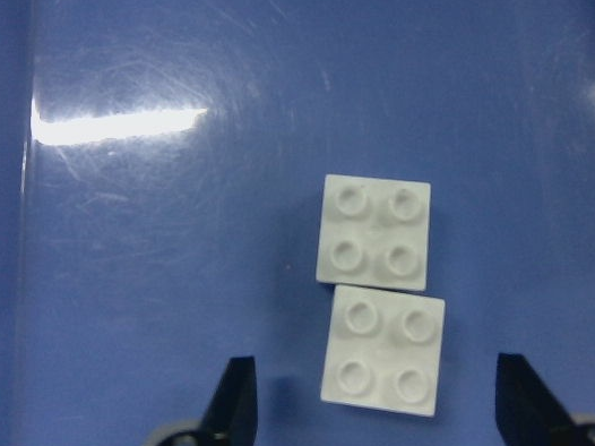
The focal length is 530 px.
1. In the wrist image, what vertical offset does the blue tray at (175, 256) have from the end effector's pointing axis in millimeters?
34 up
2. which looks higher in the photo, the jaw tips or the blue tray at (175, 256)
the blue tray at (175, 256)
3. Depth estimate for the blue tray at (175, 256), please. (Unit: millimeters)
173
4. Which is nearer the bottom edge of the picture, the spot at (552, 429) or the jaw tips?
the spot at (552, 429)
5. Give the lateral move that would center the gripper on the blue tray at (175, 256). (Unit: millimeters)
64 left
